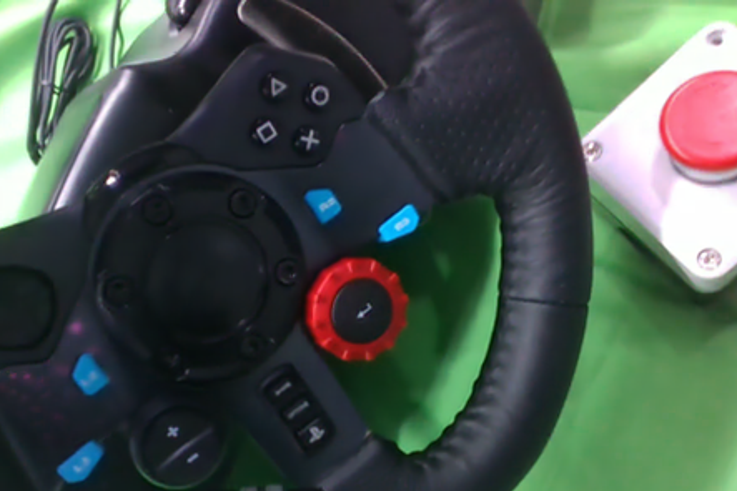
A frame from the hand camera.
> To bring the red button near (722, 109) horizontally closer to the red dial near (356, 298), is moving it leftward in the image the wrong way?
no
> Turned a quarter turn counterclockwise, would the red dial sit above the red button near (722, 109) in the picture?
no
